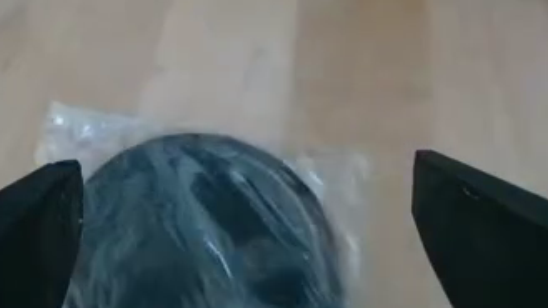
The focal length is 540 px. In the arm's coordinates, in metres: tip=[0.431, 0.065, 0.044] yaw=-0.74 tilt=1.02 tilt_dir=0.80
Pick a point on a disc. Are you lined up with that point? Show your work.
Disc: at (207, 247)
Spot straight below the gripper: (228, 239)
Offset right in the picture: about -0.006 m
Offset up in the picture: about -0.003 m
Picture right, in the arm's axes = (cos(yaw), sin(yaw)) = (cos(-0.74), sin(-0.74)) = (0.738, -0.674)
Picture up, in the arm's axes = (-sin(yaw), cos(yaw)) = (0.674, 0.738)
Move = offset right * picture right + offset up * picture up = -0.006 * (0.738, -0.674) + (-0.003) * (0.674, 0.738) = (-0.006, 0.002) m
Goal = tip + move = (0.431, 0.065) + (-0.006, 0.002) = (0.425, 0.067) m
Distance to move = sqrt((-0.006)^2 + 0.002^2) = 0.006 m
Lined up (within 0.02 m)? 0.006 < 0.02, so yes
